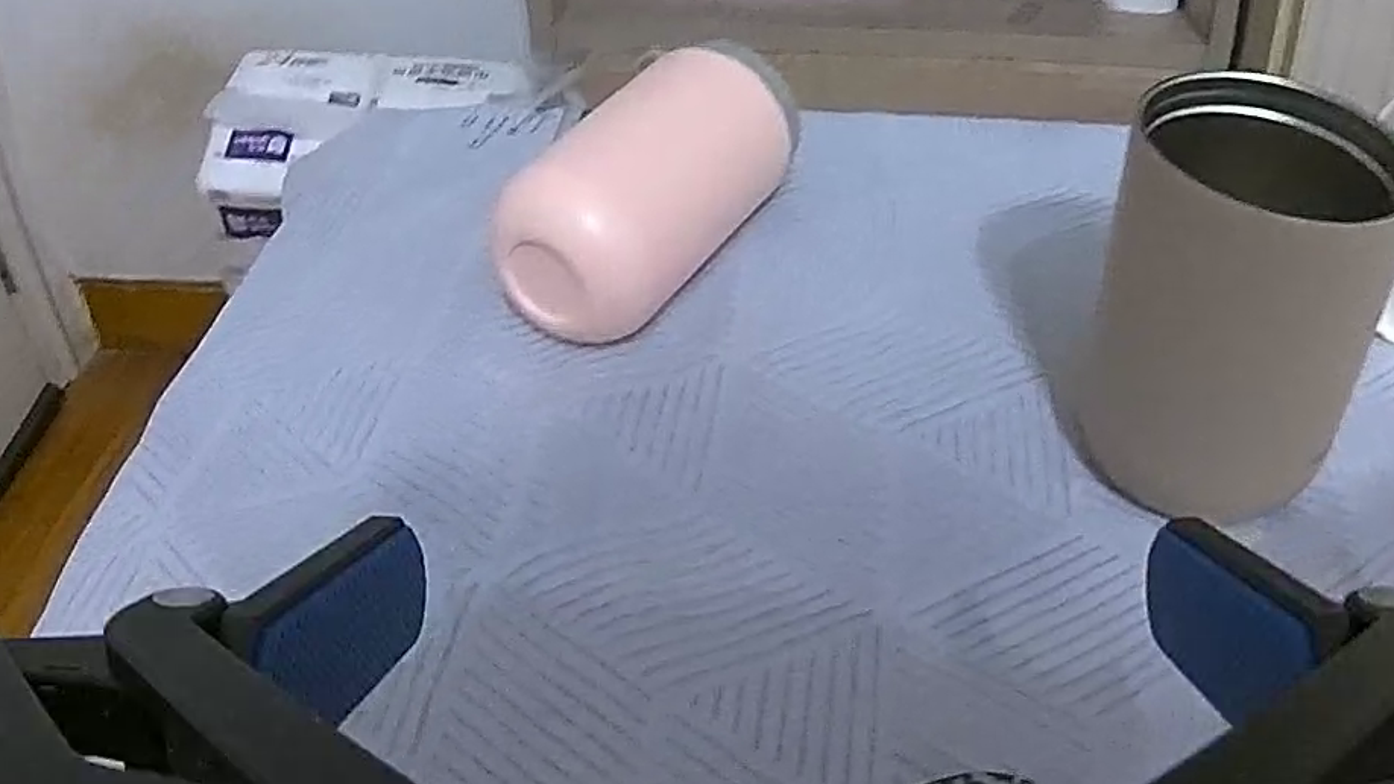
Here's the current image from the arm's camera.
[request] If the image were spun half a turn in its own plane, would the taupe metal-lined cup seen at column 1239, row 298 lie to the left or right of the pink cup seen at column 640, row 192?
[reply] left
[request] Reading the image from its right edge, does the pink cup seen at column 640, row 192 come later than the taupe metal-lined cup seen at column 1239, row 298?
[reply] yes
